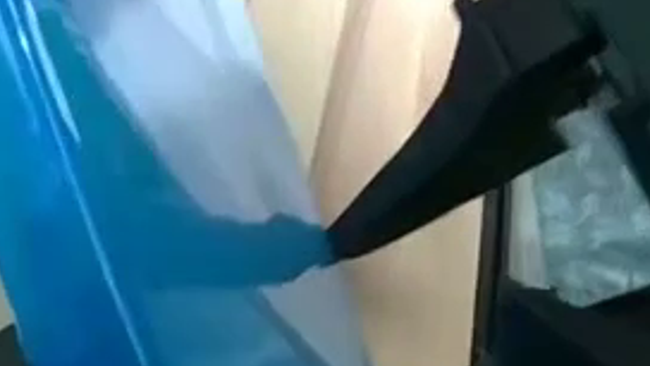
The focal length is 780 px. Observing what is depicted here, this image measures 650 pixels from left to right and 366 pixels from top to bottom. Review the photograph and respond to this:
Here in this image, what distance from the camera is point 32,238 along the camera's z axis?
7.5 cm

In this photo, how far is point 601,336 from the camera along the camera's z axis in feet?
0.298

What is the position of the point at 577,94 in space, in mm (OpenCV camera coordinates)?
(52, -18, 168)

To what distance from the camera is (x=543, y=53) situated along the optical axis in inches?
6.30

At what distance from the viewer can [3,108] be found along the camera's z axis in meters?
0.073

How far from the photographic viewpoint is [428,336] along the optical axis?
0.838 feet

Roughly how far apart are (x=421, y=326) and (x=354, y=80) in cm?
8.3

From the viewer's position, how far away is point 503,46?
166mm

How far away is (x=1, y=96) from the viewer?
0.239 feet

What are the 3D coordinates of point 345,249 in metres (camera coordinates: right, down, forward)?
(0.005, 0.018, 0.205)

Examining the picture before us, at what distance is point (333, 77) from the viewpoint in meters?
0.246

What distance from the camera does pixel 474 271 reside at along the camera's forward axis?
291mm

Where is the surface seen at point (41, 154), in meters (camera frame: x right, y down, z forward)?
(-0.028, -0.003, 0.074)
